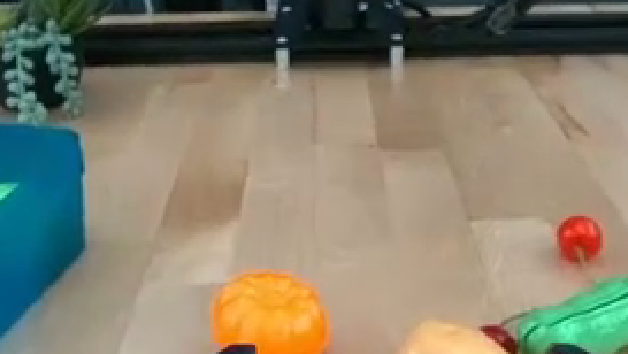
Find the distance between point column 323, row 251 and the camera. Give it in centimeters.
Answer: It's about 42.6 cm away.
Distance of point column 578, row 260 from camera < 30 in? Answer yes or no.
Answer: yes
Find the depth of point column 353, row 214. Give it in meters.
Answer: 0.460 m or so.
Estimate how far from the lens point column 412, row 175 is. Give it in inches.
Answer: Looks like 19.9 in.
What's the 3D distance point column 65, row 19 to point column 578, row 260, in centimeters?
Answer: Estimated: 43.1 cm.
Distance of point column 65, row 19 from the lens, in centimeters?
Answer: Close to 60.6 cm.
